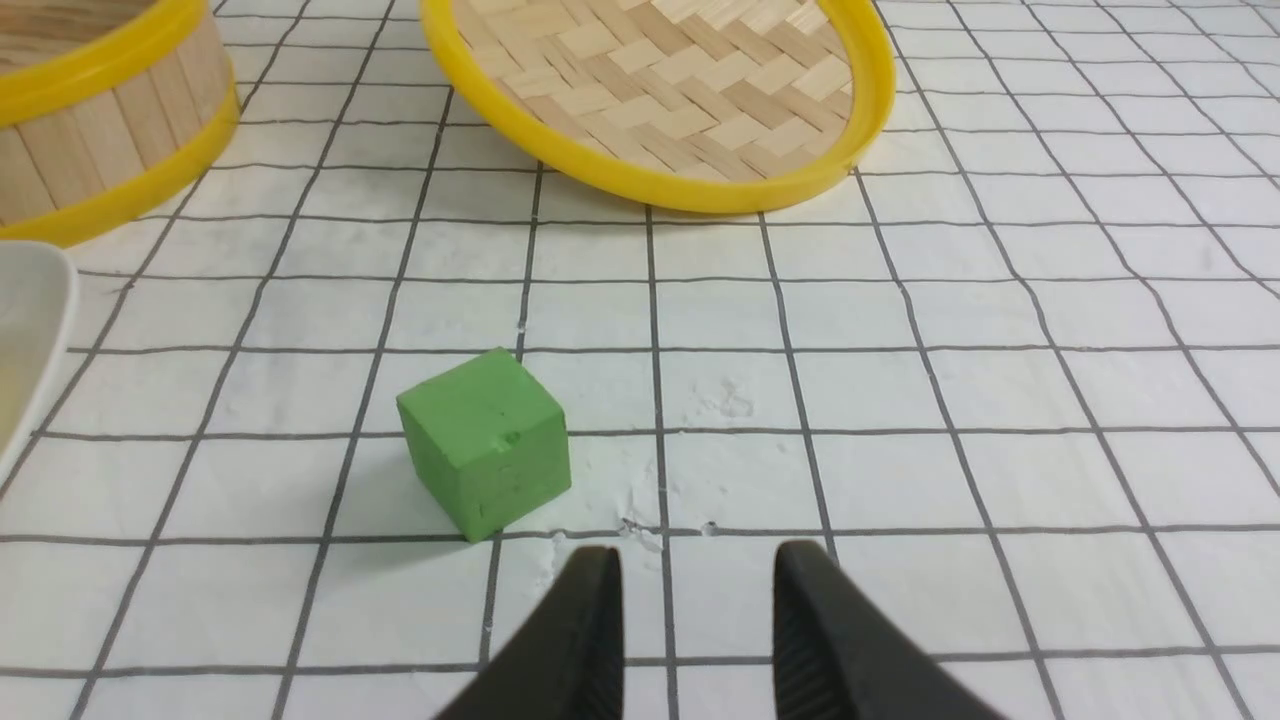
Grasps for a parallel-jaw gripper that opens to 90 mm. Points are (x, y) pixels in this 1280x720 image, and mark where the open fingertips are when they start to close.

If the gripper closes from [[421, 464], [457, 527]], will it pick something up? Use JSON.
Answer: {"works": false, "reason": "too_narrow"}

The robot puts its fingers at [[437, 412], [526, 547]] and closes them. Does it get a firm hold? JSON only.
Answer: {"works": true}

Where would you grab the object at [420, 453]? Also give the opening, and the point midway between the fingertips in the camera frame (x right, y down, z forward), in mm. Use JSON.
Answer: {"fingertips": [[395, 530], [593, 432]], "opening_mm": 65, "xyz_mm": [-46, 30, 265]}

